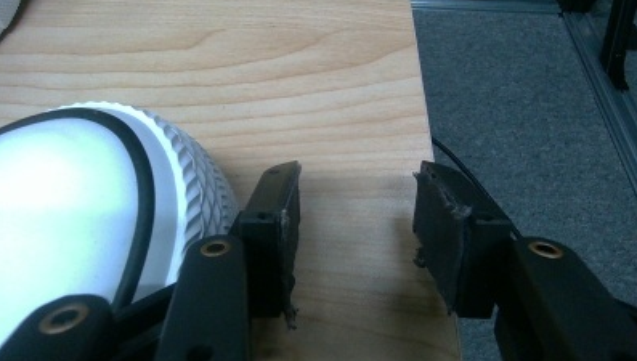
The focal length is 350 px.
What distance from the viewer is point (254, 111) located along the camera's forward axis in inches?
5.43

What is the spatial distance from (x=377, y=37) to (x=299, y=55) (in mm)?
37

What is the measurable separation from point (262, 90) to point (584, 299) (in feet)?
0.405

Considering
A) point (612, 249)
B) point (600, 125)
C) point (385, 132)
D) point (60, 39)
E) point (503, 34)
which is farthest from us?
point (503, 34)

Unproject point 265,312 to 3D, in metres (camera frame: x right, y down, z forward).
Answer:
(-0.011, 0.028, 0.075)

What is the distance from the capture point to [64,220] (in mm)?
70

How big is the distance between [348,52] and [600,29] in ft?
4.213

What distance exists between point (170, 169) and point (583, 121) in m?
1.070

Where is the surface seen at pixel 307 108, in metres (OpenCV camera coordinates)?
(-0.004, -0.029, 0.138)

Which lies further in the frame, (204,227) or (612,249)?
(612,249)

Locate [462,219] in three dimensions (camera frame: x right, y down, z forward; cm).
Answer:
(2.9, 0.8, 7.0)

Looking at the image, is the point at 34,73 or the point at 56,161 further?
the point at 34,73

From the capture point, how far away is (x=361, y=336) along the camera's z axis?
0.321ft

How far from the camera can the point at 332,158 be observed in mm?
127

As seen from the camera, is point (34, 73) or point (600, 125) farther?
point (600, 125)

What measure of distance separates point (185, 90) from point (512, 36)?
1.165 m

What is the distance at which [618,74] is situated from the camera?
91.7 centimetres

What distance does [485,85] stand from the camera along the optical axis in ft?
3.064

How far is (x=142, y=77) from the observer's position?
149 millimetres

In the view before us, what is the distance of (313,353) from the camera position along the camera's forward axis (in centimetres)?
9.6

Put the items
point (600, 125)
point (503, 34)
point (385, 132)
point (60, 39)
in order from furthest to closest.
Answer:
point (503, 34) → point (600, 125) → point (60, 39) → point (385, 132)

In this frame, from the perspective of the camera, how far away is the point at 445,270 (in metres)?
0.077

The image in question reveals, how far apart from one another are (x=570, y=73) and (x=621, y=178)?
341mm
